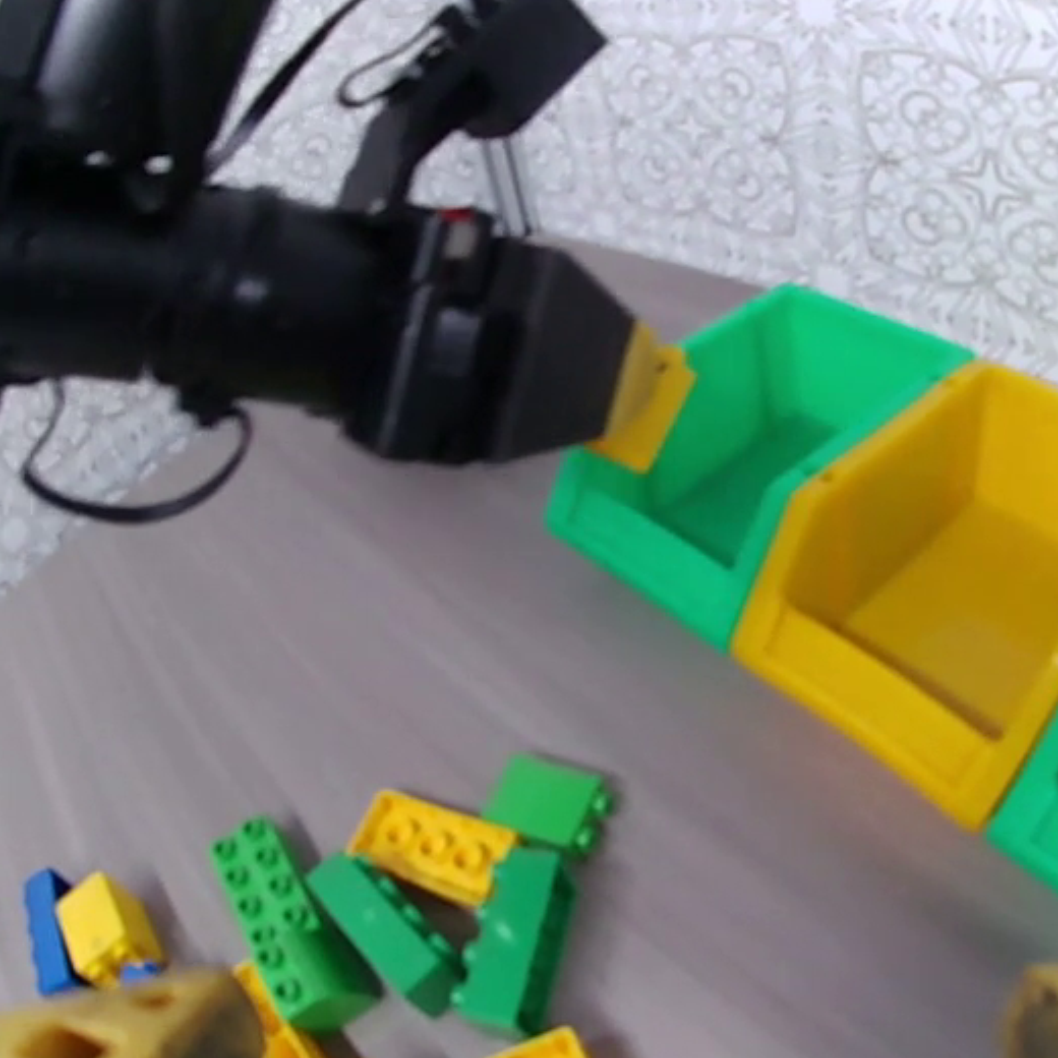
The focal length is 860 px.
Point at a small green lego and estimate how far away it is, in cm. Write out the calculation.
Position in the image: (556, 804)
Endpoints: (500, 778), (600, 824)
Size in pixels = √((600 − 500)² + (824 − 778)²) = 110 px
Actual size ≈ 4.3 cm
Depth = focal length × actual size ÷ size in pixels = 860 × 4.3 ÷ 110 = 33.6 cm
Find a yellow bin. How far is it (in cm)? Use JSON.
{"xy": [945, 572], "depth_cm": 37.6}
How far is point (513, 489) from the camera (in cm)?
46.8
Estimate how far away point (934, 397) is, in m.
0.341
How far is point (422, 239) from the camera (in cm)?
18.7
